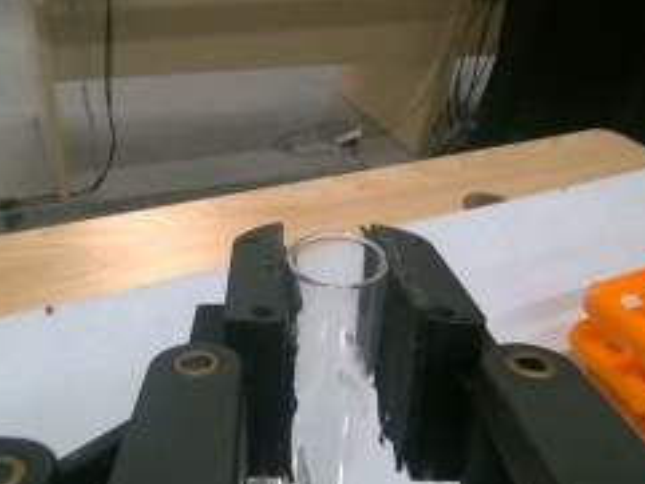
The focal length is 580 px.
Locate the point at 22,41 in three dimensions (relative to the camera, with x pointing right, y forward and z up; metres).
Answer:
(-1.300, 2.435, 0.872)

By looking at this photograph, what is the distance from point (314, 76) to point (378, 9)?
85.7 cm

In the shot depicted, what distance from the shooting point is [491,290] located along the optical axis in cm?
36.9

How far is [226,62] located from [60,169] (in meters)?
0.527

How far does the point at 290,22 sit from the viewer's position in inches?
61.09

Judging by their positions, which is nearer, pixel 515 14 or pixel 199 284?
pixel 199 284

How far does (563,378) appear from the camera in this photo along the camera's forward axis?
73mm

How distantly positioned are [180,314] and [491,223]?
0.781 ft

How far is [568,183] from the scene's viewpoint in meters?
0.545

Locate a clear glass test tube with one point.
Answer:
(335,348)

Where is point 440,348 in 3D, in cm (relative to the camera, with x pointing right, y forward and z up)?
(1.6, 8.1, -1.5)

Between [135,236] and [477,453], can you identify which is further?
[135,236]

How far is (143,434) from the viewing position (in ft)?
0.193

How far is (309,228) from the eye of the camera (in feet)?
1.414

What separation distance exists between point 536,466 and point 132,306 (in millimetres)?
280

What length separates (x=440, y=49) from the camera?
5.952ft

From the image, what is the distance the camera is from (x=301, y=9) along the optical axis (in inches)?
60.64

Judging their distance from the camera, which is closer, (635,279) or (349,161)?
(635,279)
